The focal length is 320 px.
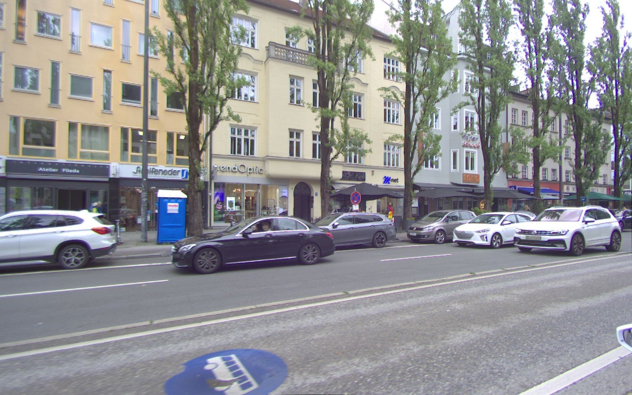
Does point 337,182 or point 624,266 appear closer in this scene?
point 624,266

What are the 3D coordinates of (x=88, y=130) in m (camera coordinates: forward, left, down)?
(18.99, 13.45, -3.91)

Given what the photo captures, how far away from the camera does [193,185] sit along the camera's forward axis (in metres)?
15.5

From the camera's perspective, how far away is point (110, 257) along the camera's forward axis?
1062cm

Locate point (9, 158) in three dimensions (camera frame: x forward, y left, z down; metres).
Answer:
(17.06, 16.27, -2.08)

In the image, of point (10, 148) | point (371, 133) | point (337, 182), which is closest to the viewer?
point (10, 148)

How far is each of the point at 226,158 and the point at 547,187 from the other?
36.8 m

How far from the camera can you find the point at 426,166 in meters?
30.6

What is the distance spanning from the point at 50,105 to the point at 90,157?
3211 millimetres

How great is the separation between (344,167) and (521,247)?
1586 cm

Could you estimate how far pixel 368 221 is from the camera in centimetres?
1360

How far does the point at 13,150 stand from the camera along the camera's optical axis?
1724cm

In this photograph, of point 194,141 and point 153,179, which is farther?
point 153,179

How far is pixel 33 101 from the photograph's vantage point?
17530 millimetres

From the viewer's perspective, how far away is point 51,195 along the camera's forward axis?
17.9 meters

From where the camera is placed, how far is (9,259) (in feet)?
27.8

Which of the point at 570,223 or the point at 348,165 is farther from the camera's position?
the point at 348,165

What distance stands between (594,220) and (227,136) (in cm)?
1996

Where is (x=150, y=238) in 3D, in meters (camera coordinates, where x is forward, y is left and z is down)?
(14.64, 7.59, 1.68)

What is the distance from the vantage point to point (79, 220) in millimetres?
9139

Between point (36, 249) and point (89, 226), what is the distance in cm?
129

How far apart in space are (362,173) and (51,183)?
67.2ft

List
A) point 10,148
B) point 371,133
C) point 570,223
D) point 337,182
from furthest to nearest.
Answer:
point 371,133 > point 337,182 > point 10,148 > point 570,223
